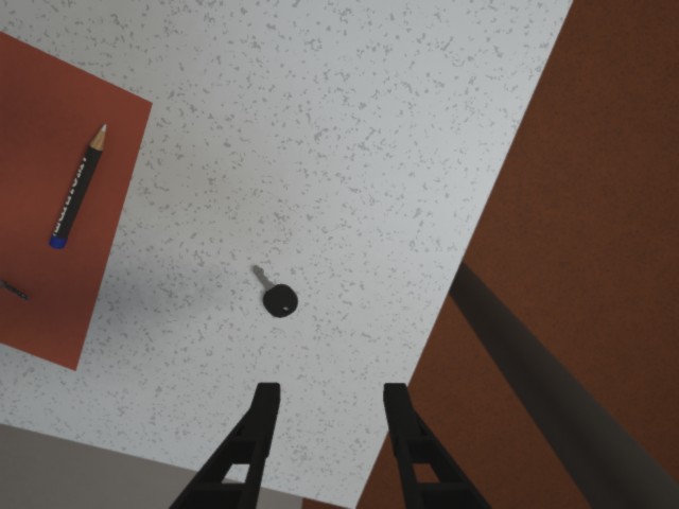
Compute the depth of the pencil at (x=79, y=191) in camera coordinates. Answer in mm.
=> 226 mm.
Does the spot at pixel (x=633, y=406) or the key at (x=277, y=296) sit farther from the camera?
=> I'd go with the spot at pixel (x=633, y=406).
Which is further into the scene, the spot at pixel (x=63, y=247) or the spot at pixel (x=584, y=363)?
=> I'd go with the spot at pixel (x=584, y=363).
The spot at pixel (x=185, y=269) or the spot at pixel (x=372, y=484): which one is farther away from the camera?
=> My answer is the spot at pixel (x=372, y=484).
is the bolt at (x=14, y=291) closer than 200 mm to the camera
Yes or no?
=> No.
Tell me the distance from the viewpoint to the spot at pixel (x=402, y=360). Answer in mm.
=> Roughly 268 mm from the viewpoint.
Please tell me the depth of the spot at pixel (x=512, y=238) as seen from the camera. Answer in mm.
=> Its depth is about 1152 mm.
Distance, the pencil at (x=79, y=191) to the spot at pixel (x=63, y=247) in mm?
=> Roughly 43 mm in a straight line.
